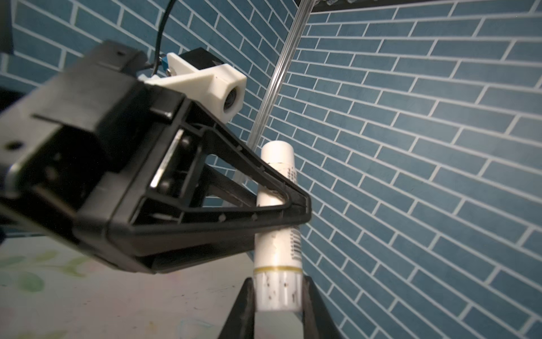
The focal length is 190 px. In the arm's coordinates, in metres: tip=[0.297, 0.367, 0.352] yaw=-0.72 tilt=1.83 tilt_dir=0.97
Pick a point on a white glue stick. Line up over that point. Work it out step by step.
White glue stick: pixel (277, 245)
Spot straight below the gripper: (273, 287)
Gap right in the image: about -0.008 m (measured parallel to the ground, though from here the point appears right of the landing spot)
Gap up in the image: about 0.001 m
Image right, in the arm's axes = (cos(yaw), sin(yaw)) = (cos(-0.72), sin(-0.72)) = (0.752, -0.659)
Image up, in the arm's axes = (-sin(yaw), cos(yaw)) = (0.659, 0.752)
Move = gap right * image right + gap up * image up = -0.008 * (0.752, -0.659) + 0.001 * (0.659, 0.752) = (-0.005, 0.006) m
New position = tip + move = (0.297, 0.367) + (-0.005, 0.006) = (0.292, 0.373) m
Length of the move = sqrt((-0.005)^2 + 0.006^2) = 0.008 m
Lined up to begin with (within 0.02 m)? 0.008 < 0.02, so yes
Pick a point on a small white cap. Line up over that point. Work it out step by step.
Small white cap: pixel (277, 151)
Spot straight below the gripper: (273, 287)
Gap right in the image: about -0.023 m (measured parallel to the ground, though from here the point appears right of the landing spot)
Gap up in the image: about 0.040 m
Image right, in the arm's axes = (cos(yaw), sin(yaw)) = (cos(-0.72), sin(-0.72)) = (0.752, -0.659)
Image up, in the arm's axes = (-sin(yaw), cos(yaw)) = (0.659, 0.752)
Move = gap right * image right + gap up * image up = -0.023 * (0.752, -0.659) + 0.040 * (0.659, 0.752) = (0.009, 0.045) m
New position = tip + move = (0.297, 0.367) + (0.009, 0.045) = (0.306, 0.412) m
Length of the move = sqrt(0.009^2 + 0.045^2) = 0.046 m
Lined up to begin with (within 0.02 m)? 0.046 >= 0.02, so no
